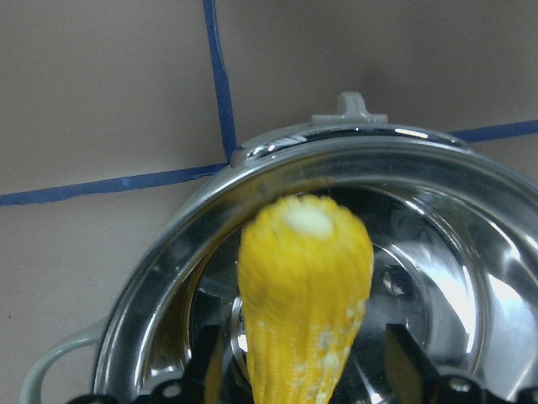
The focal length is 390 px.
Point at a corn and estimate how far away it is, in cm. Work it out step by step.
Position in the image: (305, 263)
Opposite edges: (242, 299), (366, 299)
Span in the image = 366 - 242 = 124 px
Real span ~ 5.5 cm
Depth = focal length * real span / span in the image = 390 * 5.5 / 124 = 17.3 cm
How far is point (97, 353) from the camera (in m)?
0.166
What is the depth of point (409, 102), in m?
0.285
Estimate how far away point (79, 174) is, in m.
0.285
